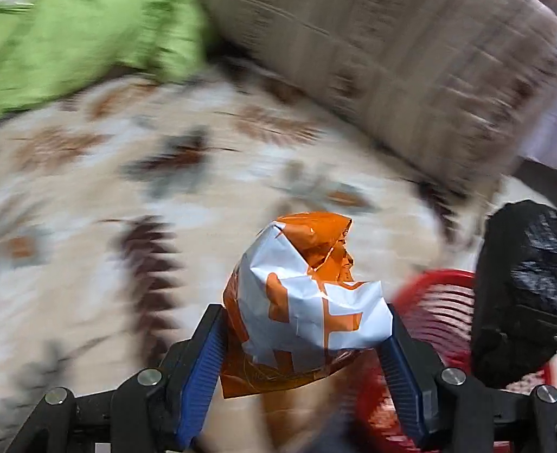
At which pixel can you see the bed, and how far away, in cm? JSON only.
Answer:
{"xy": [85, 189], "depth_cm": 34.6}

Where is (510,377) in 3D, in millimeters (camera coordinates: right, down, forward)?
(143, 96, 155)

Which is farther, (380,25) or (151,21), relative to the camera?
(151,21)

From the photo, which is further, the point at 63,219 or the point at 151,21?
the point at 151,21

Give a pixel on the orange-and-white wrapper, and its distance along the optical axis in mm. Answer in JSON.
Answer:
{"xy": [303, 314], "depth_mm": 83}

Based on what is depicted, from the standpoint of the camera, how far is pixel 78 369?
199 millimetres

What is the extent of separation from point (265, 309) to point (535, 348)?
0.164m

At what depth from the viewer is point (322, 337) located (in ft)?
0.274

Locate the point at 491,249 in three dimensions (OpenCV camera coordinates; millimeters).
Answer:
(127, 14, 170)

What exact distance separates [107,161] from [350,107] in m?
0.395

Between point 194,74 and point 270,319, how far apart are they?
0.665m

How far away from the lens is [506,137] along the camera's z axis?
0.343 metres

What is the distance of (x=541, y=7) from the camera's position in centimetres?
25.8

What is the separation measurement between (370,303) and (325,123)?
52.1cm

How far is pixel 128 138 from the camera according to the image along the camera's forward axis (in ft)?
1.421

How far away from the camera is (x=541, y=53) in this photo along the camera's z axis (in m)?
0.280

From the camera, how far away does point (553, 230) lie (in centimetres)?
14.8

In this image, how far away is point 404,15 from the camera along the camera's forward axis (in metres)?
0.384

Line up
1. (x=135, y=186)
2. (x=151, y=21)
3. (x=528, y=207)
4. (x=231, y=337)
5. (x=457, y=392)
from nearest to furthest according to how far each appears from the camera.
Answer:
(x=457, y=392), (x=231, y=337), (x=528, y=207), (x=135, y=186), (x=151, y=21)
